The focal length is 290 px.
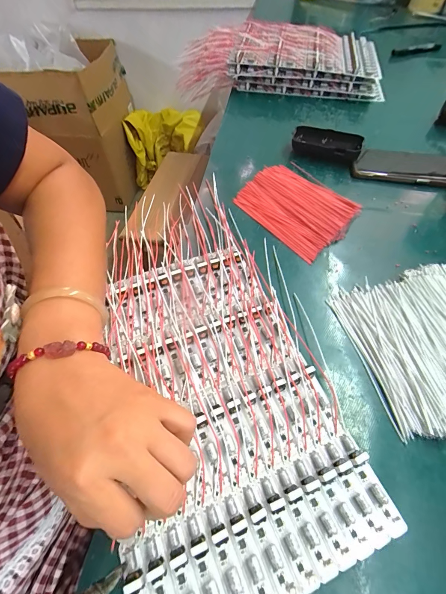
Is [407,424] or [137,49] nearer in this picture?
[407,424]

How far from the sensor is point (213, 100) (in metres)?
1.198

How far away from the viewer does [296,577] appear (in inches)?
7.87

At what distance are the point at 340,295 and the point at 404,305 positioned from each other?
62 mm

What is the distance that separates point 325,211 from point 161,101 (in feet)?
3.990

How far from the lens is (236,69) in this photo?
0.581 m

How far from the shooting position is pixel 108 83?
1.178m

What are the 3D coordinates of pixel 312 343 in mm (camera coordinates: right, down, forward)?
(89, 47, 293)

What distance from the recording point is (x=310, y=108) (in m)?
0.565

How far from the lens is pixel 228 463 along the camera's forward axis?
234 millimetres

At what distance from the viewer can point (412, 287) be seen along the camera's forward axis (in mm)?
303

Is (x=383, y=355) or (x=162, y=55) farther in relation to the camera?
(x=162, y=55)

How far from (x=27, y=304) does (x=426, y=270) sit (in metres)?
0.382

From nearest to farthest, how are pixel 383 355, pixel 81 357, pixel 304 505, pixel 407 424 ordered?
1. pixel 81 357
2. pixel 304 505
3. pixel 407 424
4. pixel 383 355

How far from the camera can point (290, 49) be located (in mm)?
574

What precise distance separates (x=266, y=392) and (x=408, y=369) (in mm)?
133

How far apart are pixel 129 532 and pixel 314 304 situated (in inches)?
9.99

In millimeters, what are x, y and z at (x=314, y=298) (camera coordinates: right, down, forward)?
(103, 2, 328)

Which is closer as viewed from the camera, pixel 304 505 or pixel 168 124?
pixel 304 505

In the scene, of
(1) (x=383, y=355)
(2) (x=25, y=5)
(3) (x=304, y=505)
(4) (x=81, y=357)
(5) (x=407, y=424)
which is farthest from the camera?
(2) (x=25, y=5)

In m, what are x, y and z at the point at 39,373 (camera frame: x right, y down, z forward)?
(-0.116, 0.048, 0.185)

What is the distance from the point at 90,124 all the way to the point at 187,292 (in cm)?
113.0

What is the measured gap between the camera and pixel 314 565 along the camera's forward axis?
0.666ft
